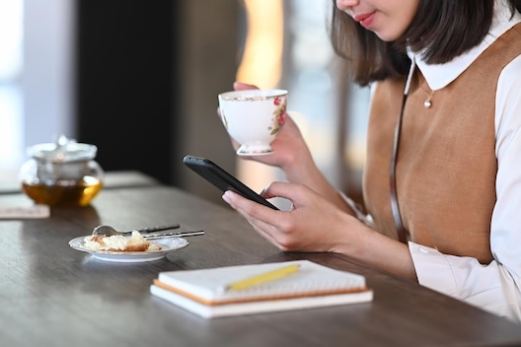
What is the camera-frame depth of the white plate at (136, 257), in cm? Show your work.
Edges: (68, 243), (186, 246)
Actual size across the line of sight ≈ 15.1 cm
Size in the image = √((186 − 68)² + (246 − 243)²) = 118 px
Focal length ≈ 1470 px
Depth = focal length × actual size ÷ size in the image = 1470 × 15.1 ÷ 118 = 188.1 cm
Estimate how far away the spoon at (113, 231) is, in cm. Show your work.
Edges: (93, 228), (178, 228)
Actual size across the line of sight ≈ 11.7 cm
Size in the image = 178 − 93 = 85 px
Depth = focal length × actual size ÷ size in the image = 1470 × 11.7 ÷ 85 = 202.3 cm
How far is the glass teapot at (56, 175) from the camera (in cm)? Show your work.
Edges: (19, 172), (103, 172)
Actual size across the line of sight ≈ 13.6 cm
Size in the image = 103 − 19 = 84 px
Depth = focal length × actual size ÷ size in the image = 1470 × 13.6 ÷ 84 = 238.0 cm
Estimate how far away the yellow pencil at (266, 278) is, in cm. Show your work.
Edges: (224, 289), (299, 267)
Actual size across the line of sight ≈ 8.8 cm
Size in the image = √((299 − 224)² + (289 − 267)²) = 78 px
Depth = focal length × actual size ÷ size in the image = 1470 × 8.8 ÷ 78 = 165.8 cm
